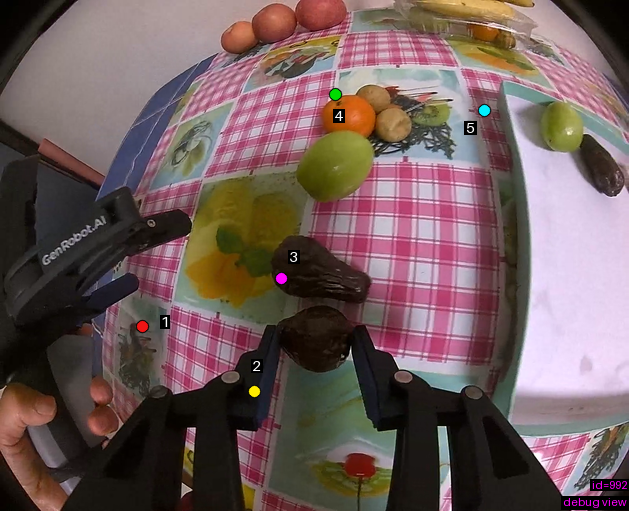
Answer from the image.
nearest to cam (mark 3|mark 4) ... mark 3
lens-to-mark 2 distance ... 6.9 centimeters
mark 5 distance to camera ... 12.6 centimeters
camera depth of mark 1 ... 20.4 centimeters
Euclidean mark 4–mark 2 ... 23.1 centimeters
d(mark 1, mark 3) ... 19.1 centimeters
